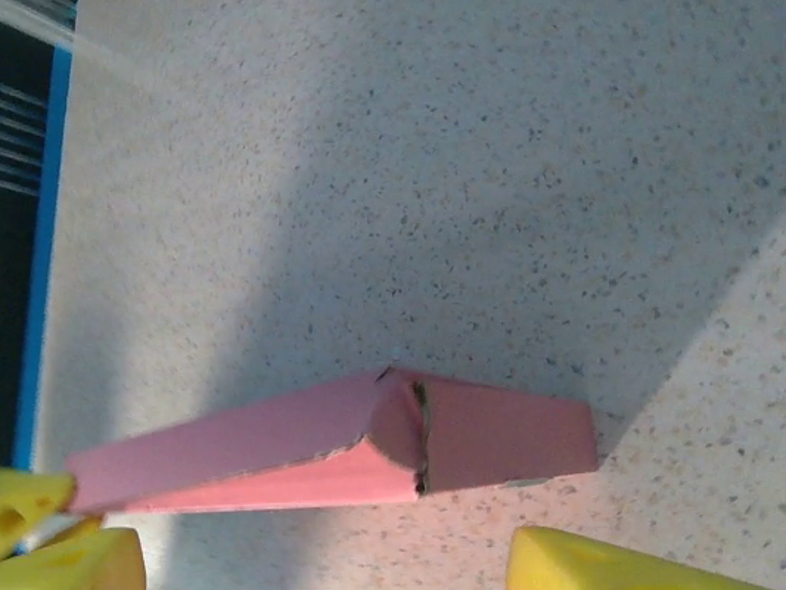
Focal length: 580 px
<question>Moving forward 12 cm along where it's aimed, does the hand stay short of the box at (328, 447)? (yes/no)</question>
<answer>no</answer>
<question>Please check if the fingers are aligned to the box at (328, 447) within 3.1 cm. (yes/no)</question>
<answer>yes</answer>
